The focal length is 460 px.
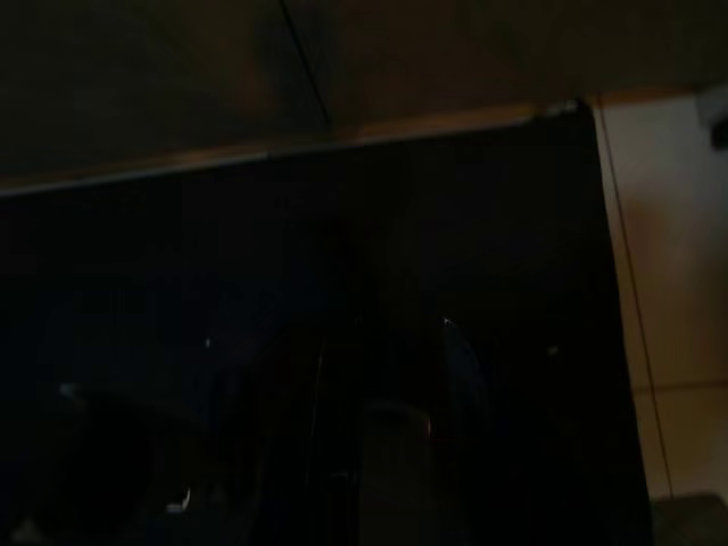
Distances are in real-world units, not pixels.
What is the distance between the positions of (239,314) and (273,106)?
0.973ft

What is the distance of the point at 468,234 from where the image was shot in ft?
2.096

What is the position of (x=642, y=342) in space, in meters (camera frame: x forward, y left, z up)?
(0.613, -0.379, -0.105)

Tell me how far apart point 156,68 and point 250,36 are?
0.337 ft

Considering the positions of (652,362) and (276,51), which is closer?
(276,51)

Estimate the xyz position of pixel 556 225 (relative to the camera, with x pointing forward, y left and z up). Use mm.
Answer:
(639, -273, 56)

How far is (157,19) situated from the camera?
1.201 feet

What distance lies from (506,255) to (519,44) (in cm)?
28.2

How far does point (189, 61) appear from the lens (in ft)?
1.375

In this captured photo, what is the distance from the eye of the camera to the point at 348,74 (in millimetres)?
461

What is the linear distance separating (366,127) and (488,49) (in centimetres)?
19.6

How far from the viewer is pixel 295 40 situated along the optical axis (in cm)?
40.2

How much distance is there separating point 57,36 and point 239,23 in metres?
0.149

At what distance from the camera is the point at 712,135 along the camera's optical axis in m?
0.633

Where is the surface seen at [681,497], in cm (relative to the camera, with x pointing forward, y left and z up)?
(58.6, -41.3, -30.0)

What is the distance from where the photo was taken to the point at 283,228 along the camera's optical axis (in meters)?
0.664

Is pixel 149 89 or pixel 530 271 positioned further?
pixel 530 271

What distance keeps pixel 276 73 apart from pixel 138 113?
0.172 m

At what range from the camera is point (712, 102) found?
0.617 metres

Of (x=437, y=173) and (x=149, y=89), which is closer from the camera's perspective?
(x=149, y=89)

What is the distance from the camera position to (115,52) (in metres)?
0.399
